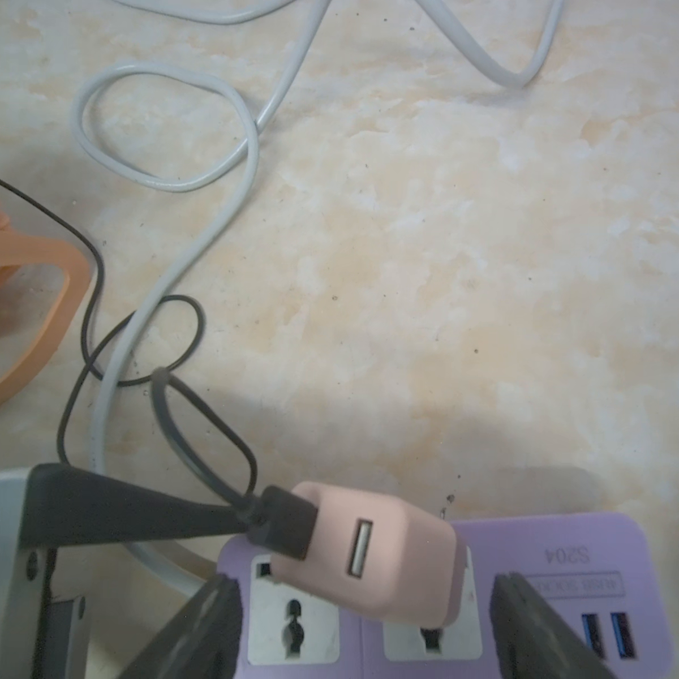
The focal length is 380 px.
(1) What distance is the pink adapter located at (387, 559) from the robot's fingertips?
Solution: ~0.7 cm.
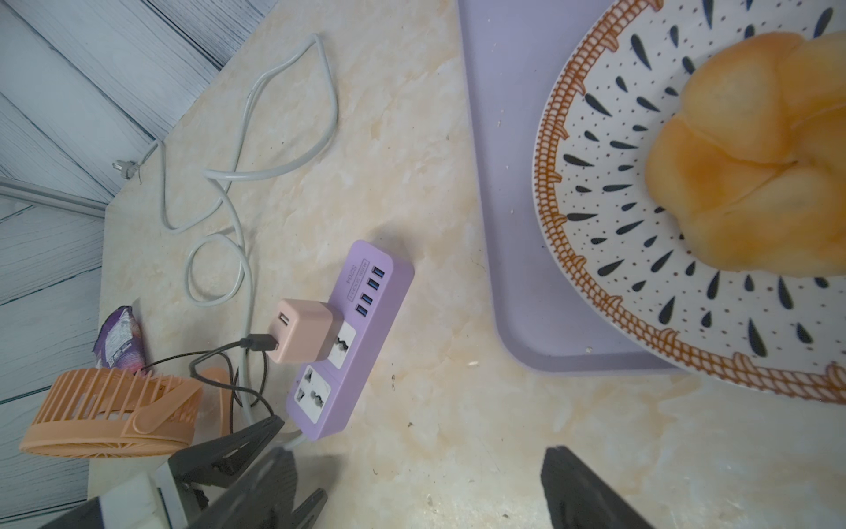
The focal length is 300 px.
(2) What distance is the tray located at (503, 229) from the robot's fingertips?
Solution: ~15.4 cm.
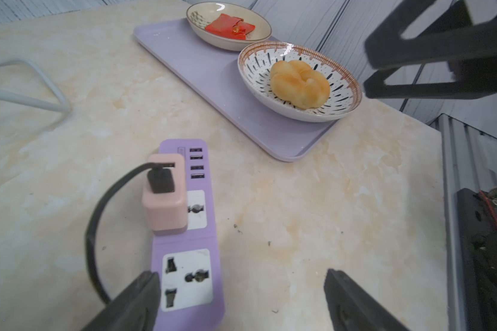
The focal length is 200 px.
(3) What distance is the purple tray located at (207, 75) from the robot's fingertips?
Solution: ~29.1 cm.
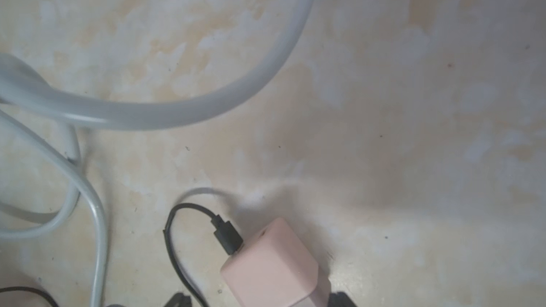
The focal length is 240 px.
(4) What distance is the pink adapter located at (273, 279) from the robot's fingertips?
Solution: ~2.0 cm.
